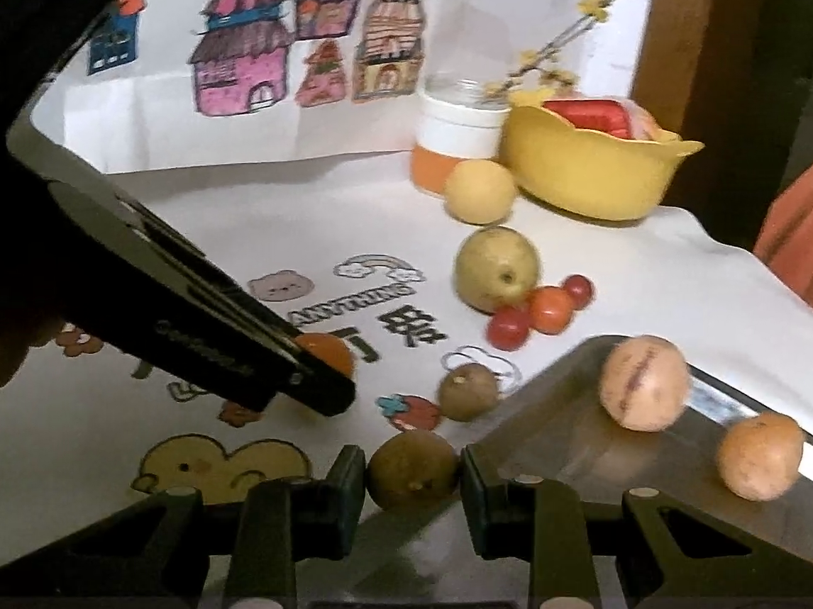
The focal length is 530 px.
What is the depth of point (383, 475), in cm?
13.4
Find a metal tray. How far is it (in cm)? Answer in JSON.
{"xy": [554, 429], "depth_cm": 24.9}
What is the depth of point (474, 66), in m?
0.49
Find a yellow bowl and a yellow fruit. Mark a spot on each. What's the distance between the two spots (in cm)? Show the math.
Yellow bowl: pixel (589, 174), depth ~ 44.6 cm
Yellow fruit: pixel (479, 186), depth ~ 42.2 cm
Difference in the image plane ~ 10.8 cm
Depth difference = 44.6 - 42.2 = 2.4 cm
Distance = sqrt(difference in the image plane**2 + depth difference**2) = sqrt(10.8**2 + 2.4**2) = 11.1 cm
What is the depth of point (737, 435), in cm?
21.6
